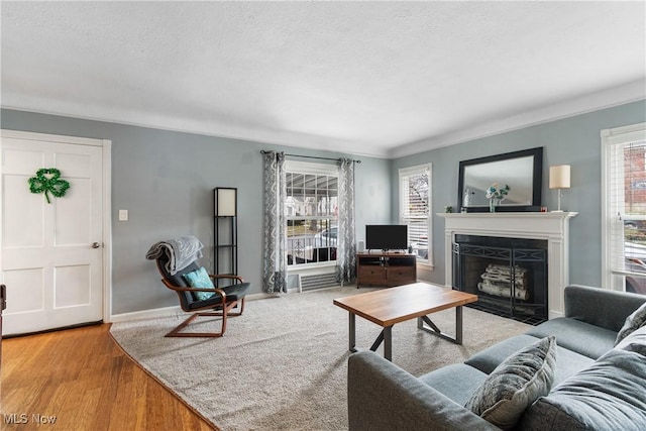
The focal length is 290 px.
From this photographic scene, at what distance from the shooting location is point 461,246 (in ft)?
13.7

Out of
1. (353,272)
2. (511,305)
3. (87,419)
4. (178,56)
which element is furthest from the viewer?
(353,272)

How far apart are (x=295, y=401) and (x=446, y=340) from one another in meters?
1.65

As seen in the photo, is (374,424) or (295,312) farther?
(295,312)

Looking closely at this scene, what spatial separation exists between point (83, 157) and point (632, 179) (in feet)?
18.9

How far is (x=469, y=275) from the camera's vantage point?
164 inches

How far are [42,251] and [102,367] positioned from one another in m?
1.61

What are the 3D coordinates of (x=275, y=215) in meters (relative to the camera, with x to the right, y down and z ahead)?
(-0.72, 0.00, 4.36)

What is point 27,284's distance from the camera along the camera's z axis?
10.0ft

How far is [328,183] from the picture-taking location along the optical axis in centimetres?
501

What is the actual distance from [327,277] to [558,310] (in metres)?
3.03

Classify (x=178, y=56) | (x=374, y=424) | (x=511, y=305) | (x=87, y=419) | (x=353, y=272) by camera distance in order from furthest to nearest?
(x=353, y=272) → (x=511, y=305) → (x=178, y=56) → (x=87, y=419) → (x=374, y=424)

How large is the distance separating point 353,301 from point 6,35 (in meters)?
3.25

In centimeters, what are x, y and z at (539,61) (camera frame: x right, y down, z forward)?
(177, -126, 238)

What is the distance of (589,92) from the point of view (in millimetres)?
3004

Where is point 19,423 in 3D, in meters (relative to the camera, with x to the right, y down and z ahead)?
(-1.81, 1.24, 1.75)

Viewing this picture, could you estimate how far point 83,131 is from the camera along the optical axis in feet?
10.8

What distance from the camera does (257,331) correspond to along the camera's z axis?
3086 millimetres

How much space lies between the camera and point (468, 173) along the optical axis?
4273mm

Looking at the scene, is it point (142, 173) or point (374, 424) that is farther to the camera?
point (142, 173)

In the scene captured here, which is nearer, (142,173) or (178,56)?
(178,56)

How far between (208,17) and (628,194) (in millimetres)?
4028

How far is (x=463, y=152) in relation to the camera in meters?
4.37
